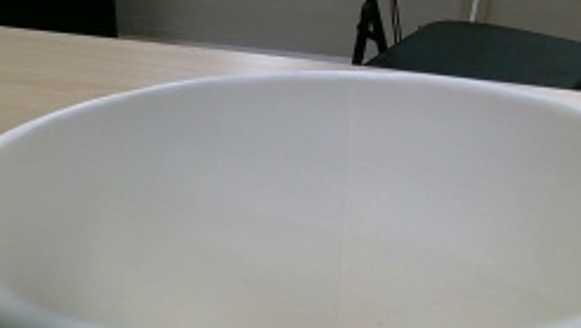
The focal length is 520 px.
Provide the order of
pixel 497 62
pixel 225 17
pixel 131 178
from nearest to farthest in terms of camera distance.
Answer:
1. pixel 131 178
2. pixel 497 62
3. pixel 225 17

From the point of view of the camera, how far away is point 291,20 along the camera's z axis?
5.311 ft

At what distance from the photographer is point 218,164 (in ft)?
0.38

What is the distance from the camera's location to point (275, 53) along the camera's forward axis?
170.0 cm

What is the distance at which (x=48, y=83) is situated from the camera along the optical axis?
1.251ft

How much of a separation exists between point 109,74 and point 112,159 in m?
0.33

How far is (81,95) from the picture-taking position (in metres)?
0.36

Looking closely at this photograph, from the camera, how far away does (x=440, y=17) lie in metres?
1.42

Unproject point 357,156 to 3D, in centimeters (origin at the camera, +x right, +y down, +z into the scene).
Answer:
(1.5, -0.2, 11.8)

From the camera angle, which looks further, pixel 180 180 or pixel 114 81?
pixel 114 81

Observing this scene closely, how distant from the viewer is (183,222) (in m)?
0.11

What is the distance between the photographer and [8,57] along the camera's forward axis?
1.425 feet

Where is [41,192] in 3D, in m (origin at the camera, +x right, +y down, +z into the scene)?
(-0.043, 0.005, 0.083)

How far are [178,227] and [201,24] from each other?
1739mm

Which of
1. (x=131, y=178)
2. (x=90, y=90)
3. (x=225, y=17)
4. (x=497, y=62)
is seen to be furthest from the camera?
(x=225, y=17)

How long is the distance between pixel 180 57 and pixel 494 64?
0.75 m

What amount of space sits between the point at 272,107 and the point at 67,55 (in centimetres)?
38.0

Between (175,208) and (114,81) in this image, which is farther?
(114,81)

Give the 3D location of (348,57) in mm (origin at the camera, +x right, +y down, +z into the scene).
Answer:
(170, -323, 1602)

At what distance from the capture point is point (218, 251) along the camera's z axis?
0.11m

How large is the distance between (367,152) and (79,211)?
6.3 centimetres

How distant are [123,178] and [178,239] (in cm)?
1.8
